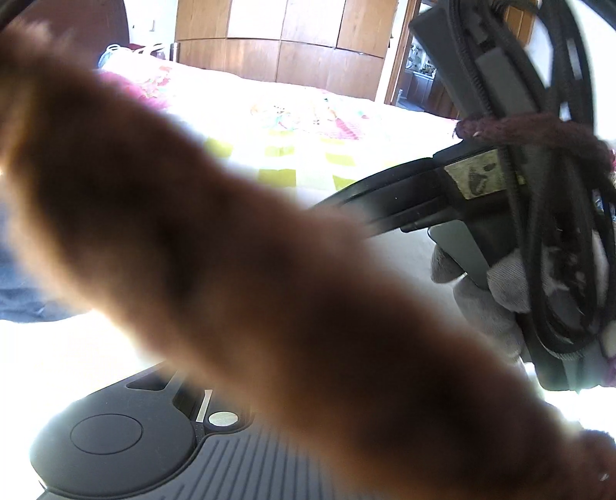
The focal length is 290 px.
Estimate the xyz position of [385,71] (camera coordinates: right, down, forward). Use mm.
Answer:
(654, -1639, 1974)

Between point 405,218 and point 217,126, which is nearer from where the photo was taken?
point 405,218

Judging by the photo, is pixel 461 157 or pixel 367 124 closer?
pixel 461 157

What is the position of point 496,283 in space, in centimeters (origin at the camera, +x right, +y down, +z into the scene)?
(7.5, 0.7, 9.6)

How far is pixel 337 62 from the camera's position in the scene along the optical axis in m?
1.830

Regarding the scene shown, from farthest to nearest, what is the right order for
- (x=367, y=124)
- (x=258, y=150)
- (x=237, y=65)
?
(x=237, y=65) > (x=367, y=124) > (x=258, y=150)

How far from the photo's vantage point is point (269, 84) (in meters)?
0.989

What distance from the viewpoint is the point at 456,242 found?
0.395ft

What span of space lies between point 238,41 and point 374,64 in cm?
108.4

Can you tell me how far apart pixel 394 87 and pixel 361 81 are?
66.7 cm

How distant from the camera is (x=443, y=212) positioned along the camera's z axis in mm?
99

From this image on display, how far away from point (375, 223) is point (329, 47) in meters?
2.333

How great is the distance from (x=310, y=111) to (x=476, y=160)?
0.805 m

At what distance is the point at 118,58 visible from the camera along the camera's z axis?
0.735m

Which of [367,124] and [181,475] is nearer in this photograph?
[181,475]

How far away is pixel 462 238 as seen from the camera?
4.56 inches

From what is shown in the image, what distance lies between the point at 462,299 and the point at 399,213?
70 millimetres

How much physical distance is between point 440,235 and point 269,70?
2.306 meters

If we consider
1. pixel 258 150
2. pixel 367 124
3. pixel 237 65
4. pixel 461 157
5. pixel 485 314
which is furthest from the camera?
pixel 237 65

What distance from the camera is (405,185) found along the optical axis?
0.280ft

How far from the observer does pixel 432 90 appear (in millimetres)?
3342

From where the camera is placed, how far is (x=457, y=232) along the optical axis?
116 millimetres

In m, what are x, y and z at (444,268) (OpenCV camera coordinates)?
(0.070, 0.002, 0.136)
